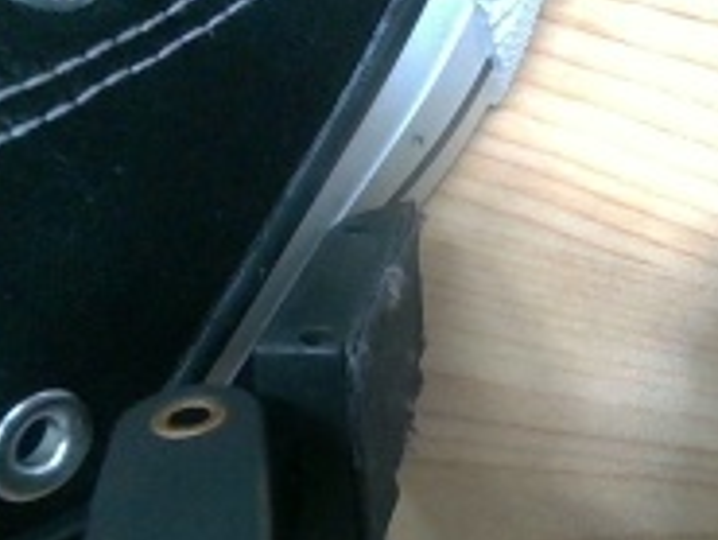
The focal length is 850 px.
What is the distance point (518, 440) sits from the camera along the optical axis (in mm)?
104

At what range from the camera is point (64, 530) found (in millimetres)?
72

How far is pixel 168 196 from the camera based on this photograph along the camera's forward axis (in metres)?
0.086

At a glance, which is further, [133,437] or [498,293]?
[498,293]

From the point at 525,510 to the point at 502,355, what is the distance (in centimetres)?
2.0

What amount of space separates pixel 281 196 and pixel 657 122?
6.4 cm

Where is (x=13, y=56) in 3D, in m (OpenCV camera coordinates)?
(-0.027, -0.017, 0.074)

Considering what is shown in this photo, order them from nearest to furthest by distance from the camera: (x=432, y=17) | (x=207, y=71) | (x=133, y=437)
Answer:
1. (x=133, y=437)
2. (x=207, y=71)
3. (x=432, y=17)

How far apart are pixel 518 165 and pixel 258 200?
0.047 meters

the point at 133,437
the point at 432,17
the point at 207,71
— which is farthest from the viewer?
the point at 432,17

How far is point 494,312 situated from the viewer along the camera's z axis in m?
0.112

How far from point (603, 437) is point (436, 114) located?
0.047m

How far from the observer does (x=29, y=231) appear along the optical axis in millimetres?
76

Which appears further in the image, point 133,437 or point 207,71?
point 207,71

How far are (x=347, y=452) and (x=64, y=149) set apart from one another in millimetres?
35

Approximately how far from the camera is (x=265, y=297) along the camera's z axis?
86 millimetres

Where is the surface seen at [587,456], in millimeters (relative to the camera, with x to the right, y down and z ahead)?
(28, 23, 101)

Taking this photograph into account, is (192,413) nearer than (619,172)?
Yes

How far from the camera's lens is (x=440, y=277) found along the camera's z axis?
0.116 metres

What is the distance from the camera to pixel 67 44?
0.252 feet

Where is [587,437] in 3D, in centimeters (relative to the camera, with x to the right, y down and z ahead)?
(2.8, 2.1, 10.2)

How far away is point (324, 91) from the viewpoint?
10.0cm
